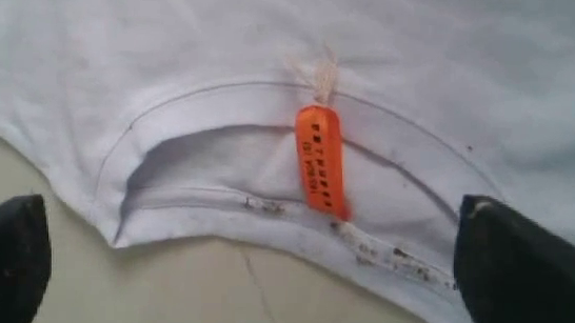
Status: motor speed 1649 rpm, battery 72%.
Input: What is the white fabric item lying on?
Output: It is lying on a plain beige surface.
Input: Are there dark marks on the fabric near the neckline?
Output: Yes, there are dark spots along part of the neckline.
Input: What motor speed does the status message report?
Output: 1649 rpm
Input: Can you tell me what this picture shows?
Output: A pale garment with an orange tag at its neckline lies on a beige surface, with dark gripper fingers at the edges of the view.
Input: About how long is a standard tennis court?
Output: A standard tennis court is about 23.8 metres long.
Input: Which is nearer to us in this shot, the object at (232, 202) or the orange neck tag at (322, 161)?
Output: The orange neck tag.
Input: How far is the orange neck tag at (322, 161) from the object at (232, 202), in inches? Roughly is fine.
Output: 2 in.
